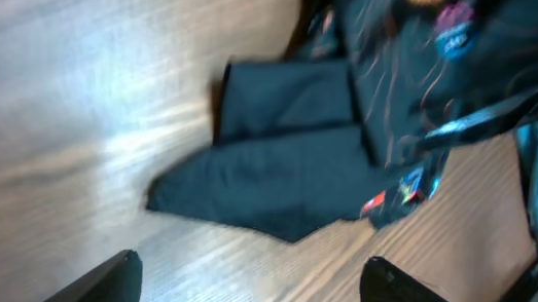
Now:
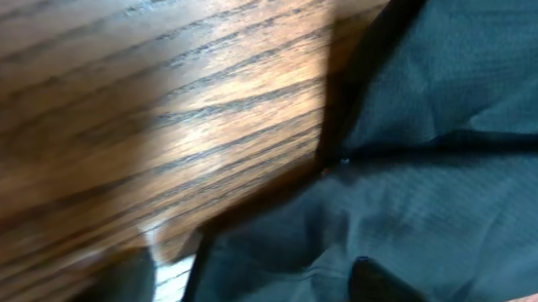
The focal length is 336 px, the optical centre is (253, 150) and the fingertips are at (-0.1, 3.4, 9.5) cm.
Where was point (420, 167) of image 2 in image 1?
[255, 142]
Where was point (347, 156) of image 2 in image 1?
[223, 138]
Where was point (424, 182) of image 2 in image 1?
[260, 146]
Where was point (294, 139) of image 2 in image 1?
[199, 133]
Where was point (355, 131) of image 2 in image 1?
[222, 129]
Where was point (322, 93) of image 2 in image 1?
[209, 112]
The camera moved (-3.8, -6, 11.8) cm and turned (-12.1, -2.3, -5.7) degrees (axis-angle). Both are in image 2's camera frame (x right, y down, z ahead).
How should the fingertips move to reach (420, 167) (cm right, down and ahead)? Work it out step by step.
In image 1: (255, 142)
Lens distortion: small
Corrected for the turn = (255, 142) rotated by (12.1, 2.3, 5.7) degrees = (273, 71)
Parallax in x = 273 - 420 = -147 px
Pixels from centre = 273 - 253 = 20 px
Depth = (focal length * move right - pixels from centre * move ahead) / parallax = (336 * (-3.8) - 20 * 11.8) / (-147) = (-1276.8 - 236) / (-147) = -1512.8 / (-147) = 10.3 cm
Right of the camera = (x - centre x) * depth / focal length = (420 - 253) * 10.3 / 336 = 5.1 cm
Down from the camera = (y - centre y) * depth / focal length = (167 - 150) * 10.3 / 336 = 0.5 cm
Offset = (right, down, depth) - fingertips = (5.1, 0.5, 10.3) - (-0.1, 3.4, 9.5) = (5.2, -2.9, 0.8) cm
Between the fingers? no
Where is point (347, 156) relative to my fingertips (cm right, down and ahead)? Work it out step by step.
In image 1: (223, 138)
Lens distortion: small
Corrected for the turn = (223, 138) rotated by (12.1, 2.3, 5.7) degrees = (241, 63)
Parallax in x = 241 - 347 = -106 px
Pixels from centre = 241 - 253 = -12 px
Depth = (focal length * move right - pixels from centre * move ahead) / parallax = (336 * (-3.8) - (-12) * 11.8) / (-106) = (-1276.8 - (-141.6)) / (-106) = -1135.2 / (-106) = 10.7 cm
Right of the camera = (x - centre x) * depth / focal length = (347 - 253) * 10.7 / 336 = 3.0 cm
Down from the camera = (y - centre y) * depth / focal length = (156 - 150) * 10.7 / 336 = 0.2 cm
Offset = (right, down, depth) - fingertips = (3.0, 0.2, 10.7) - (-0.1, 3.4, 9.5) = (3.1, -3.2, 1.2) cm
Between the fingers? no
